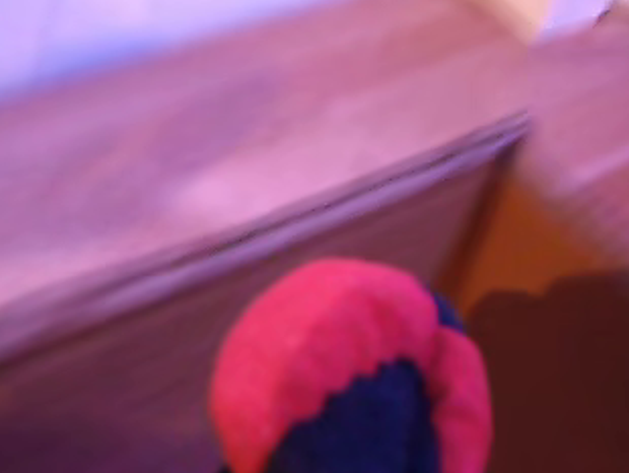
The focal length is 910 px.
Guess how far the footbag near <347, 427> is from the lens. Roughly 83 mm
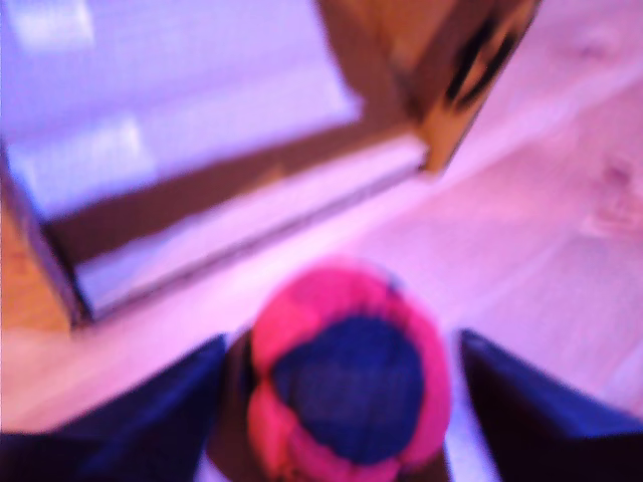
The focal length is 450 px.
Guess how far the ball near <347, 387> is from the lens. Roughly 93 mm
